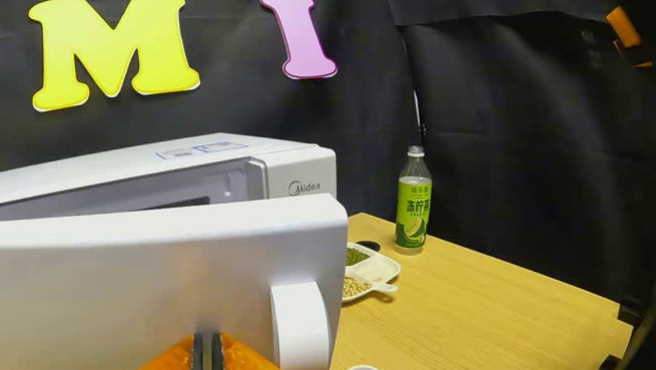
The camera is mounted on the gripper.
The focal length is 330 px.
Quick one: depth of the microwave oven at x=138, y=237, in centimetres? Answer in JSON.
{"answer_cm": 10.4}
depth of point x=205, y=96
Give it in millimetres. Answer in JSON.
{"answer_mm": 620}
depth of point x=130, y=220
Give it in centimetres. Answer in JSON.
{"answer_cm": 11.2}
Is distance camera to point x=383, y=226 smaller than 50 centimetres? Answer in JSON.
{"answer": false}
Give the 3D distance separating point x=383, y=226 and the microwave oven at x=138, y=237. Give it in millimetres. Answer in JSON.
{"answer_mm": 618}
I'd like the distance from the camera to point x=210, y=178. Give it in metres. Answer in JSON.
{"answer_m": 0.230}
